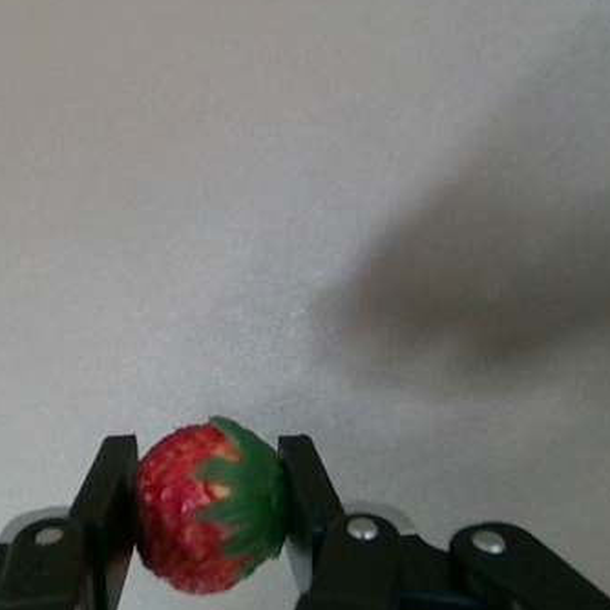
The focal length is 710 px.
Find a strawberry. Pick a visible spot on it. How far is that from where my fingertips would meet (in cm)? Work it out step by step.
Where the fingertips would meet: at (211, 470), depth ~ 16.4 cm
Strawberry: at (209, 506), depth ~ 13.2 cm
Forward = object depth - fingertip depth = 13.2 - 16.4 = -3.2 cm
Right of the fingertips ~ 0.2 cm
Down from the fingertips ~ -0.5 cm
Total distance = sqrt(forward**2 + right**2 + down**2) = sqrt((-3.2)**2 + 0.2**2 + (-0.5)**2) = 3.2 cm
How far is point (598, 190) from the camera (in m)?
0.162
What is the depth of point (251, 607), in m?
0.224
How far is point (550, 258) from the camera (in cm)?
16.8
